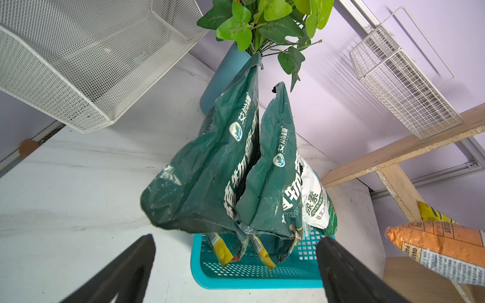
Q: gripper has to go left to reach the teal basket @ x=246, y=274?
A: nope
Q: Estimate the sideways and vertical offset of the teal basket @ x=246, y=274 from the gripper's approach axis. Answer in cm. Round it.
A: 1 centimeter right, 22 centimeters down
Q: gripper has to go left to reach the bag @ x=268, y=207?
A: nope
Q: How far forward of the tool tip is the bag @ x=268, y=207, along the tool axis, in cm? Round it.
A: ~9 centimeters
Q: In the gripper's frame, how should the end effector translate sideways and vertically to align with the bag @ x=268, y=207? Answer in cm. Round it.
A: 4 centimeters right / 6 centimeters down
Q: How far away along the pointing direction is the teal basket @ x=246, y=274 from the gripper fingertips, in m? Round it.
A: ~0.10 meters
